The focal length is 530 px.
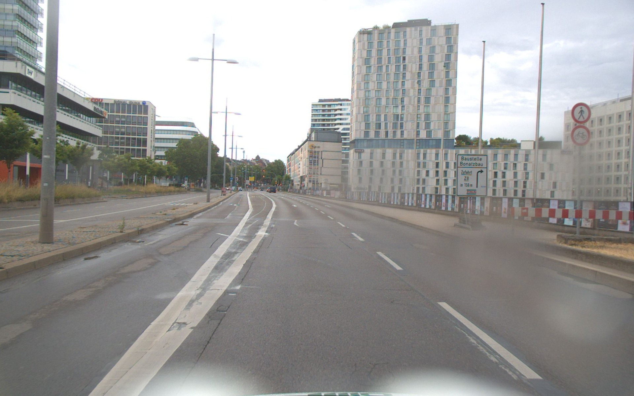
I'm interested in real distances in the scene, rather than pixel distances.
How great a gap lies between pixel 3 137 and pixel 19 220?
15.7m

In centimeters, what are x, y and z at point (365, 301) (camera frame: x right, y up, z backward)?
(60, -141, -735)

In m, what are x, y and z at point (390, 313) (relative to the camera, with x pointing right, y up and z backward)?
(0.87, -1.46, -6.87)

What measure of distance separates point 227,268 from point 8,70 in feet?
265

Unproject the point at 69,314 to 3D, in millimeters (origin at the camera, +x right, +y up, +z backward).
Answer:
(-2992, -1358, -6311)

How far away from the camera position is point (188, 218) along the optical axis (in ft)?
83.0

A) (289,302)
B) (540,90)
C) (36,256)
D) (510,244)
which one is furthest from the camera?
(540,90)

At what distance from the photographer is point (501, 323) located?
245 inches

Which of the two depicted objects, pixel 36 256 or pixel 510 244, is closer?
pixel 36 256

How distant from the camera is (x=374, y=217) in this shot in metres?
28.7

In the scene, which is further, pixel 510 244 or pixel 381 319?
pixel 510 244

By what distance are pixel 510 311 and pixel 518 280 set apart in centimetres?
252

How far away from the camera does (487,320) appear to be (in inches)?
247

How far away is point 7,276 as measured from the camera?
858cm

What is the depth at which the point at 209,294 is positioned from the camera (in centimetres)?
763

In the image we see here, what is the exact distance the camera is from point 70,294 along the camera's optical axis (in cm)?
760

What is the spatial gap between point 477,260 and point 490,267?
95 centimetres

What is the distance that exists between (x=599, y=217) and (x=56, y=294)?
14.0 m

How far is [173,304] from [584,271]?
7.41 meters

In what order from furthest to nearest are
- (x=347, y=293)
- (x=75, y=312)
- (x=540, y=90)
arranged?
1. (x=540, y=90)
2. (x=347, y=293)
3. (x=75, y=312)

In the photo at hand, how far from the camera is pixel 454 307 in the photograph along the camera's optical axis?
703 cm

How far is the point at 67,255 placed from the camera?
36.4ft

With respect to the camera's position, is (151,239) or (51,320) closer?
(51,320)
